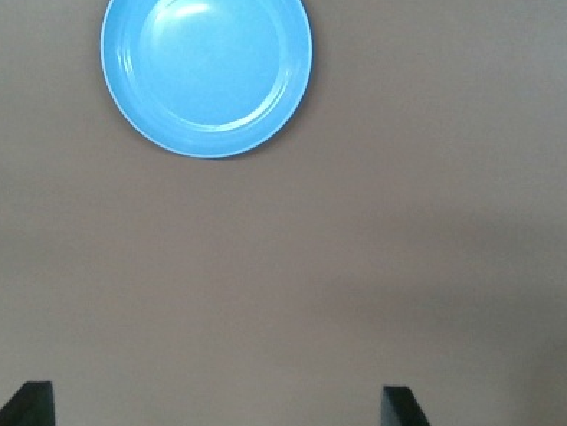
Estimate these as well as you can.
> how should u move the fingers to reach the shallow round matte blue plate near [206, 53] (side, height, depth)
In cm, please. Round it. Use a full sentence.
In the tool frame, the shallow round matte blue plate is offset from the fingertips by 4 cm left, 15 cm up and 40 cm forward.
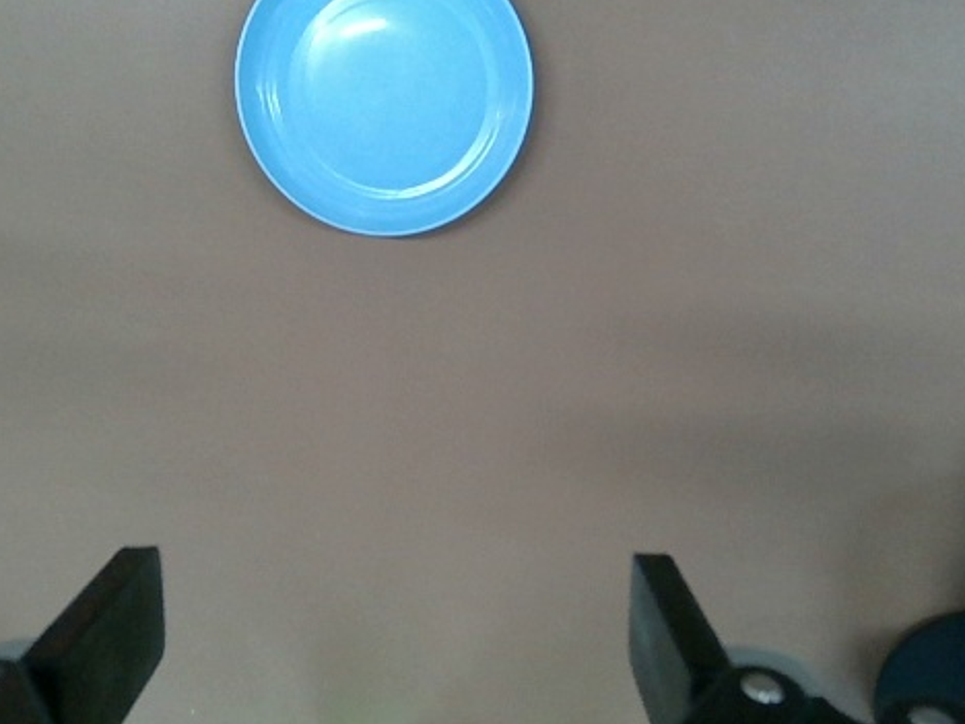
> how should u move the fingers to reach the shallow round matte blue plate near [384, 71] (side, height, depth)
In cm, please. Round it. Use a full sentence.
In the tool frame, the shallow round matte blue plate is offset from the fingertips by 3 cm left, 16 cm up and 40 cm forward.
